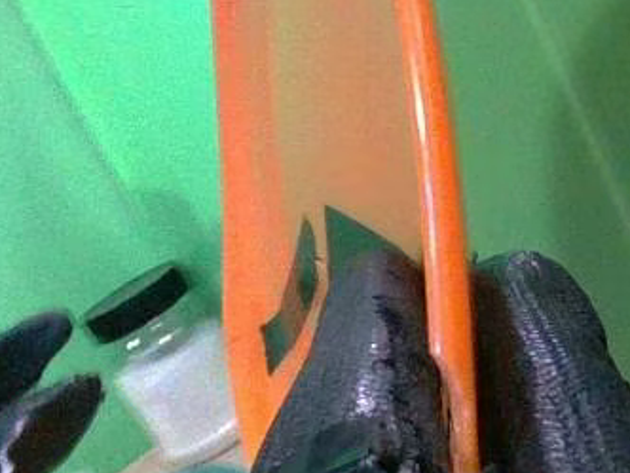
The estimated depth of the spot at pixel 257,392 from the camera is 22.3 cm.
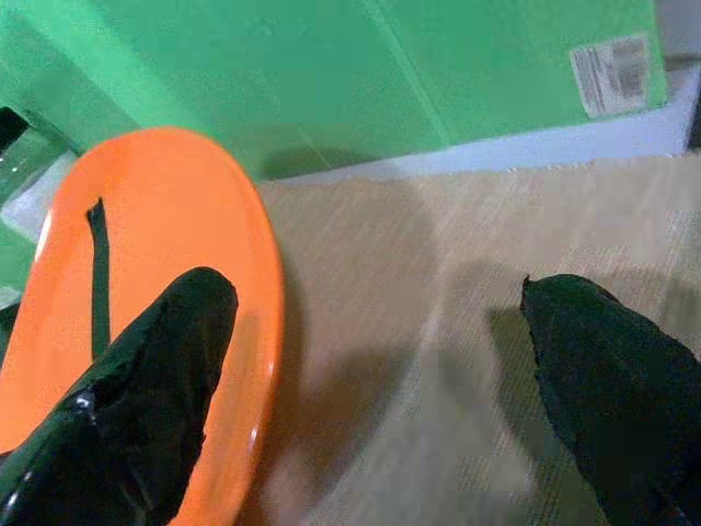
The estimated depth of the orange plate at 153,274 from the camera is 19.0 cm.
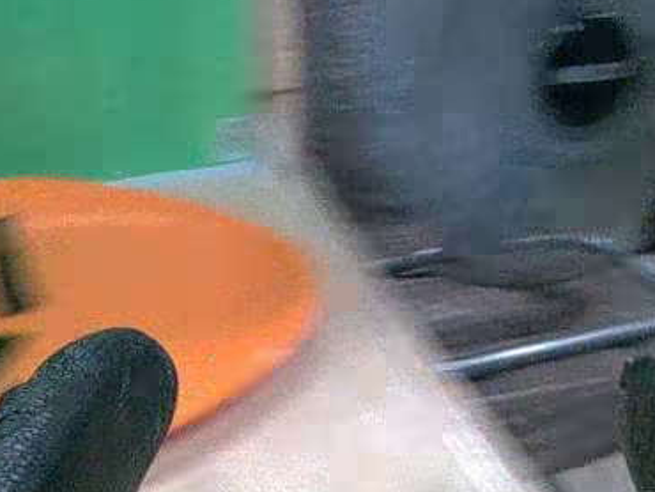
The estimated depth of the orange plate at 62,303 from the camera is 33.5 cm.
